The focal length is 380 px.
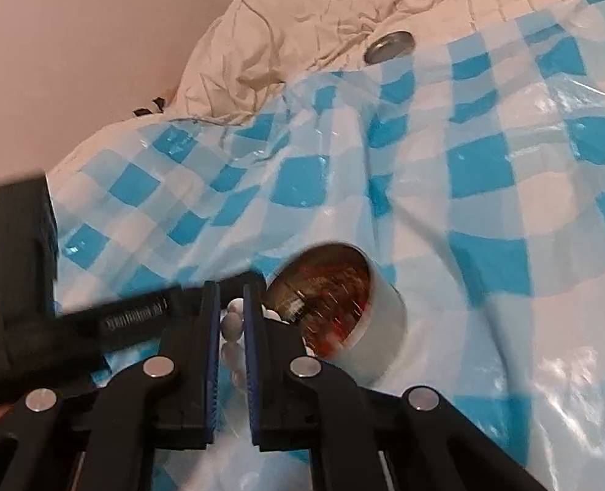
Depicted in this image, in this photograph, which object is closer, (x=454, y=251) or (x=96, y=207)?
(x=454, y=251)

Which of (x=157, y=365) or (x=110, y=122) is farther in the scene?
(x=110, y=122)

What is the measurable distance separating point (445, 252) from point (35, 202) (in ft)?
0.79

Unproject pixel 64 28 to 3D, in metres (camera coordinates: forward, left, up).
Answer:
(0.698, 0.586, 0.548)

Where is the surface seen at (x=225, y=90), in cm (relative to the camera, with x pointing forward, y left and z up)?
(71.0, 15.0, 31.5)

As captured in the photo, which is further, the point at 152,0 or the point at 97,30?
the point at 152,0

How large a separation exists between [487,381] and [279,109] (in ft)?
1.72

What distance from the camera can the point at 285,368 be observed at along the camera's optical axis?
8.6 cm

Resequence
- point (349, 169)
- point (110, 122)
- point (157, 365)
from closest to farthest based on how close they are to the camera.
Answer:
point (157, 365)
point (349, 169)
point (110, 122)

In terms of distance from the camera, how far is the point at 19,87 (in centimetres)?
62.8

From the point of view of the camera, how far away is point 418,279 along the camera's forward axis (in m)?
0.25

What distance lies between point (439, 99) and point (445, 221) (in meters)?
0.22

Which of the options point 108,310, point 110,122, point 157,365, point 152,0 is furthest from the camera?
point 152,0

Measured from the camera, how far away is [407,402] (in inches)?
3.03

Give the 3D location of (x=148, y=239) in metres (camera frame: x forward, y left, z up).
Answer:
(0.464, 0.200, 0.005)

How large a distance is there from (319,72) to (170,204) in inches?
10.72

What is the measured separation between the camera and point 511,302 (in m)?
0.18

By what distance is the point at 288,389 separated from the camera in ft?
0.27

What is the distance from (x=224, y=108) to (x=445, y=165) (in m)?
0.54

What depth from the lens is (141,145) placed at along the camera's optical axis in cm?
50.9

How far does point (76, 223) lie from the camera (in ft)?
1.44

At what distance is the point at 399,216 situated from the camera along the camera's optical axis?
0.974ft

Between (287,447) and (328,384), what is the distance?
0.055 ft
